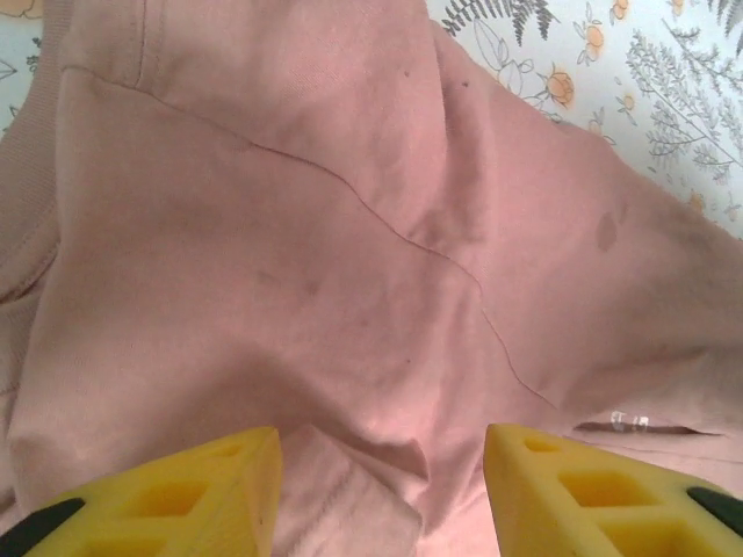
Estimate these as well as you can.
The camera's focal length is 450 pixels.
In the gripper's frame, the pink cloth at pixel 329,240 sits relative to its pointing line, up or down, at 1.3 centimeters up.
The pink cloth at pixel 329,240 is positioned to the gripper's left.
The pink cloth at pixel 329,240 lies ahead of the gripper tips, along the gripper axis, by 8.5 centimeters.
